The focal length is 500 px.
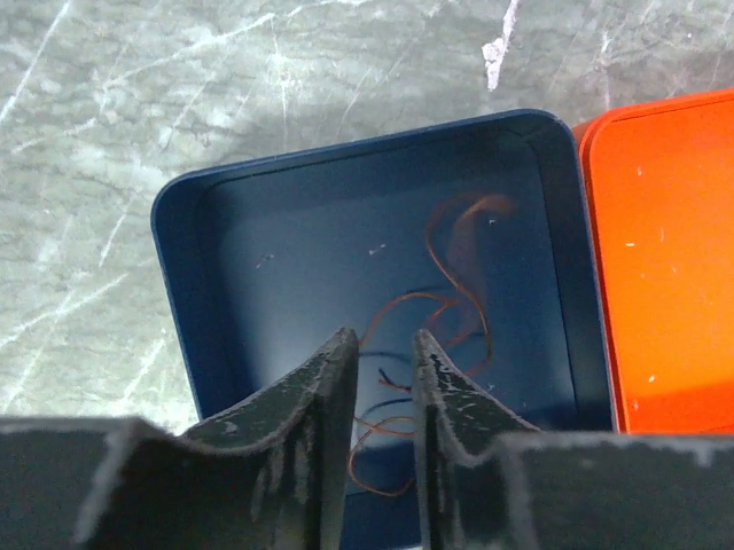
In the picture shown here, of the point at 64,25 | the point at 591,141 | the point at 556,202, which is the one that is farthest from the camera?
the point at 64,25

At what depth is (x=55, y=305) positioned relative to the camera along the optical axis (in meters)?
0.276

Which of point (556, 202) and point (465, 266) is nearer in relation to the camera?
point (556, 202)

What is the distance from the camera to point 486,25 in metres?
0.254

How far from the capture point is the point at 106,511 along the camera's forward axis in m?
0.035

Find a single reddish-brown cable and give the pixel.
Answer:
[483, 319]

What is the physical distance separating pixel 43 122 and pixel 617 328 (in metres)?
0.326

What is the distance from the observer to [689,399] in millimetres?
270

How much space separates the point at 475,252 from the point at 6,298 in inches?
9.92

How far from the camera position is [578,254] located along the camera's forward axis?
224 mm

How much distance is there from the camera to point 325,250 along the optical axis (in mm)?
268

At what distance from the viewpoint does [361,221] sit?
26.5 centimetres

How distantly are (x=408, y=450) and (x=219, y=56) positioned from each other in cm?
23.5

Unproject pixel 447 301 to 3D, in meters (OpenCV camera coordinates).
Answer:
(0.045, 0.015, 0.269)

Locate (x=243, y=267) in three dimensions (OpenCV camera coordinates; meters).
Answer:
(-0.065, -0.004, 0.270)

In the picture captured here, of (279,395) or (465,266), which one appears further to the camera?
(465,266)

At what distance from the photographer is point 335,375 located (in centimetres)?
10.9

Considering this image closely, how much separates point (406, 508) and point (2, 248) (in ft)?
0.832
